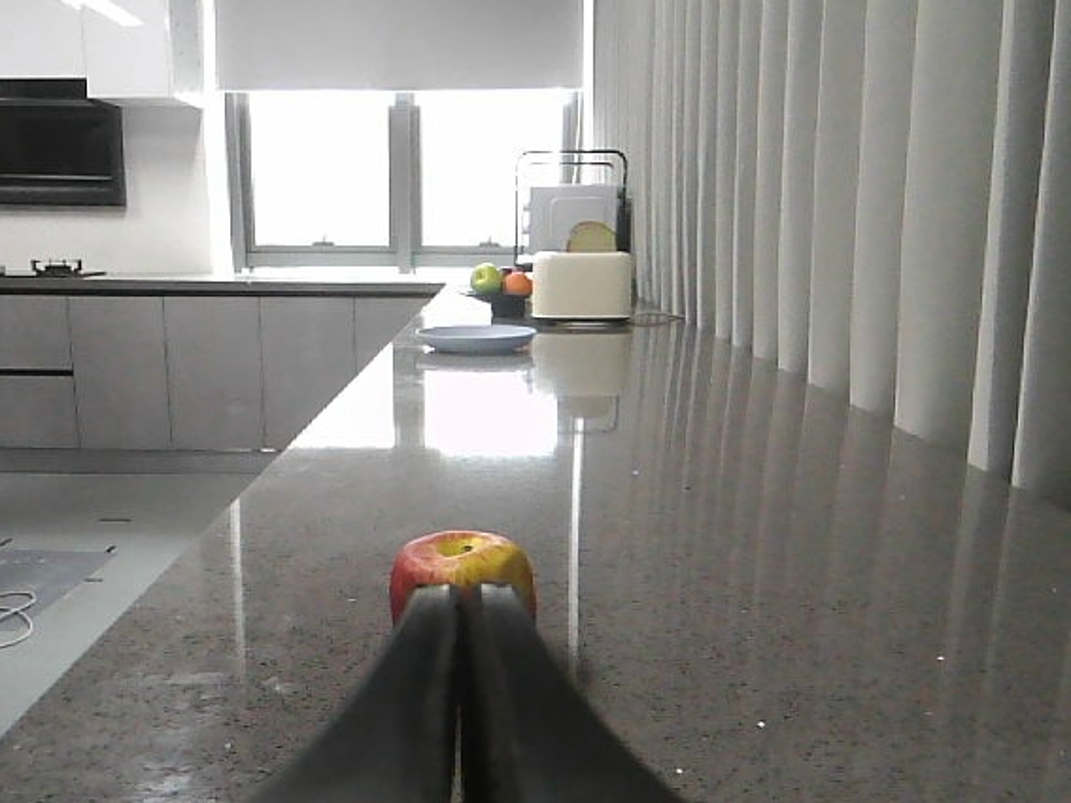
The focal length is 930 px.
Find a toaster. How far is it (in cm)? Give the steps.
Position in the image: (580, 282)
Opposite edges: (533, 286), (631, 286)
Size in pixels = 631 - 533 = 98 px
Actual size ≈ 22.8 cm
Distance from the camera = focal length * actual size / size in pixels = 930 * 22.8 / 98 = 216.4 cm
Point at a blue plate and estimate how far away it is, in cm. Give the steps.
Position in the image: (476, 339)
Opposite edges: (424, 341), (531, 341)
Size in pixels = 531 - 424 = 107 px
Actual size ≈ 19.9 cm
Distance from the camera = focal length * actual size / size in pixels = 930 * 19.9 / 107 = 173.0 cm
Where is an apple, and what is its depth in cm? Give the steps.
Position in the image: (461, 558)
Opposite edges: (390, 577), (532, 571)
Size in pixels = sqrt((532 - 390)^2 + (577 - 571)^2) = 142 px
Actual size ≈ 6.8 cm
Distance from the camera = focal length * actual size / size in pixels = 930 * 6.8 / 142 = 44.5 cm
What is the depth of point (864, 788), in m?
0.368
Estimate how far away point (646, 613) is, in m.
0.537
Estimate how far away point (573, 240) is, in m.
2.283
